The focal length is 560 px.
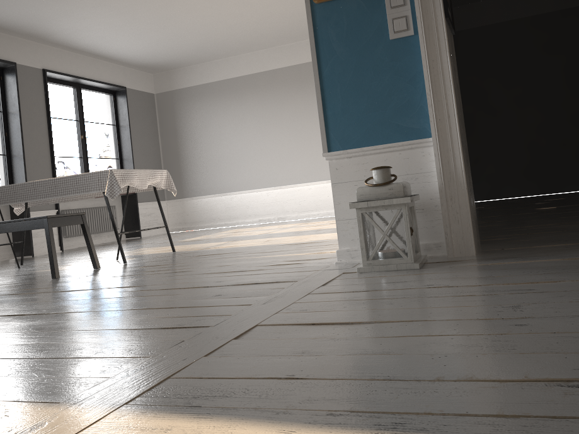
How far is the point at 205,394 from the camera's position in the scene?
119 centimetres

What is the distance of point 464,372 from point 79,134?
866 centimetres

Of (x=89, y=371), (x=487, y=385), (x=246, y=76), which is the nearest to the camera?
(x=487, y=385)

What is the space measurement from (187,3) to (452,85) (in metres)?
5.19

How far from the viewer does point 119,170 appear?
4.66 m

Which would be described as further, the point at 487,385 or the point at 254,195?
the point at 254,195

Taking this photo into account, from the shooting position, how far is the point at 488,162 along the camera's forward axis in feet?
27.2

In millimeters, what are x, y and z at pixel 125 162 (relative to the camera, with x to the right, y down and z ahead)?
(-2845, -951, 9646)

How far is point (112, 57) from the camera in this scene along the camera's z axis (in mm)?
8956

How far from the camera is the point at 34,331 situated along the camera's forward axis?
83.0 inches

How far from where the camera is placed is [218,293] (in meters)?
2.47

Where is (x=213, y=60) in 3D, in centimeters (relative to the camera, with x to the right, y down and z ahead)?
(-137, -282, 984)

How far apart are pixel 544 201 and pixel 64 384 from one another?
619 centimetres

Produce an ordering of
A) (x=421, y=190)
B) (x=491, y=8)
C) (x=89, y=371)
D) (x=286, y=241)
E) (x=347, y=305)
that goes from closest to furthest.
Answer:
(x=89, y=371)
(x=347, y=305)
(x=421, y=190)
(x=286, y=241)
(x=491, y=8)

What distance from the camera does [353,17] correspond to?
112 inches

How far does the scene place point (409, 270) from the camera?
2488 mm

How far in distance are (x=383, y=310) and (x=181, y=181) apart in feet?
29.2

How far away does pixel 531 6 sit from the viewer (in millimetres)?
7887

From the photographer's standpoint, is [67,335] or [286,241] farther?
[286,241]

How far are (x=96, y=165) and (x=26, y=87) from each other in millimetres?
48707

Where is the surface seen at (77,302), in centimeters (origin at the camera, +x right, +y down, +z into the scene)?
(-102, 41, 274)

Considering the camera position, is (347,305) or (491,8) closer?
(347,305)

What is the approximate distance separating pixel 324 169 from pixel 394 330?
25.7 ft
